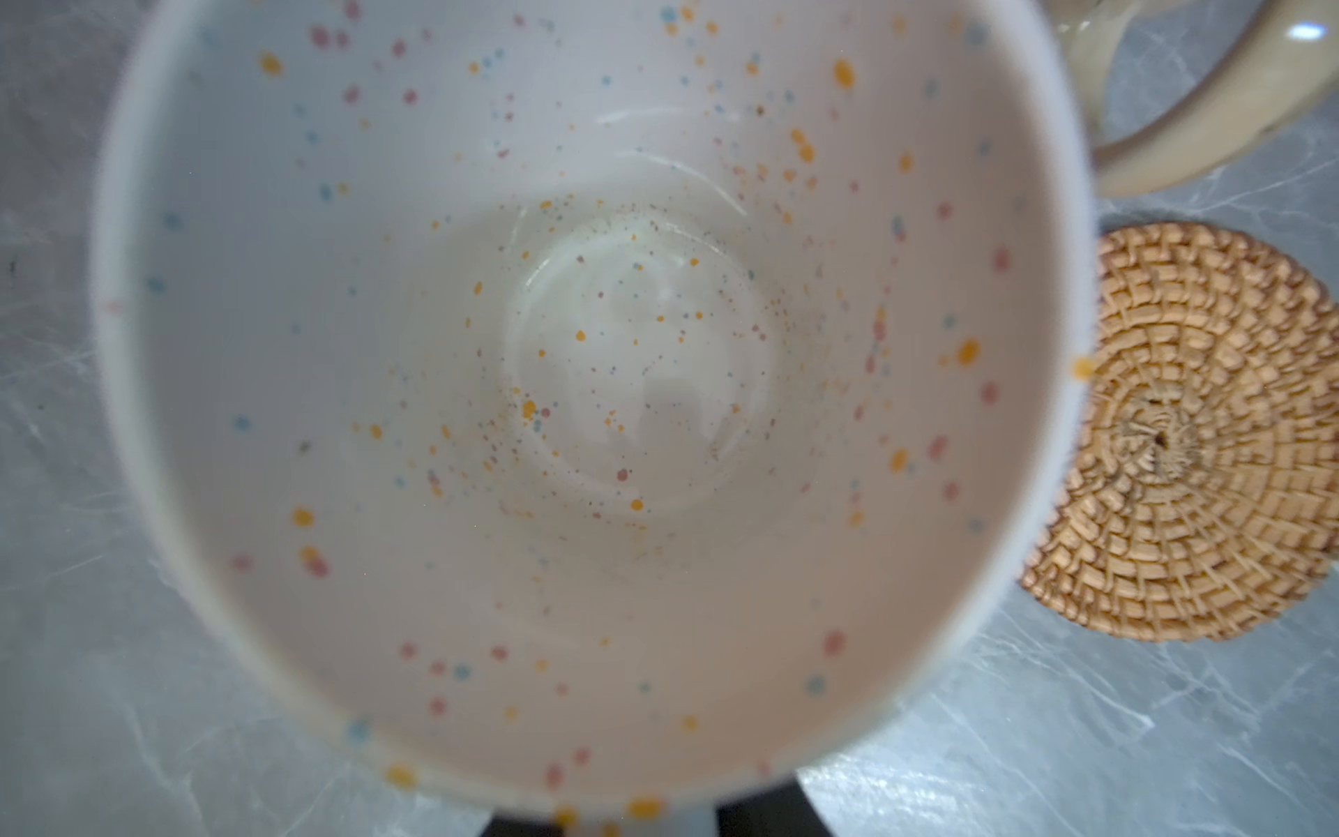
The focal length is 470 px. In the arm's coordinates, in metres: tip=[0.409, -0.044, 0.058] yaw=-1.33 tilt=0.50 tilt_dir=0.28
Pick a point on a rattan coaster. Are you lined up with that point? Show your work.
Rattan coaster: at (1195, 449)
Spot straight below the gripper: (658, 599)
Offset right in the image ≈ 0.147 m
Offset up in the image ≈ 0.041 m
Image right, in the arm's axes = (cos(yaw), sin(yaw)) = (cos(-1.33), sin(-1.33)) = (0.238, -0.971)
Image up, in the arm's axes = (-sin(yaw), cos(yaw)) = (0.971, 0.238)
Move = offset right · image right + offset up · image up = 0.147 · (0.238, -0.971) + 0.041 · (0.971, 0.238) = (0.075, -0.133) m
Goal = tip + move = (0.409, -0.044) + (0.075, -0.133) = (0.484, -0.177) m
Distance to move = √(0.075² + (-0.133)²) = 0.153 m
Lined up (within 0.02 m)? 0.153 ≥ 0.02, so no
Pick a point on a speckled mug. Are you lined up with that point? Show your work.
Speckled mug: at (579, 399)
Spot straight below the gripper: (658, 599)
Offset right in the image ≈ -0.021 m
Offset up in the image ≈ 0.054 m
Image right, in the arm's axes = (cos(yaw), sin(yaw)) = (cos(-1.33), sin(-1.33)) = (0.238, -0.971)
Image up, in the arm's axes = (-sin(yaw), cos(yaw)) = (0.971, 0.238)
Move = offset right · image right + offset up · image up = -0.021 · (0.238, -0.971) + 0.054 · (0.971, 0.238) = (0.047, 0.033) m
Goal = tip + move = (0.409, -0.044) + (0.047, 0.033) = (0.456, -0.011) m
Distance to move = √(0.047² + 0.033²) = 0.057 m
Lined up (within 0.02 m)? 0.057 ≥ 0.02, so no
